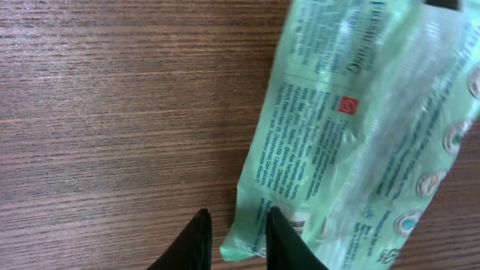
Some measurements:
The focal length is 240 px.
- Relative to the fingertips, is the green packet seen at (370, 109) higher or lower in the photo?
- higher
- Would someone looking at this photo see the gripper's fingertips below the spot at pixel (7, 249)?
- no
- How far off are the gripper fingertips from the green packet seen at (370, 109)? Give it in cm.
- 6.8 cm
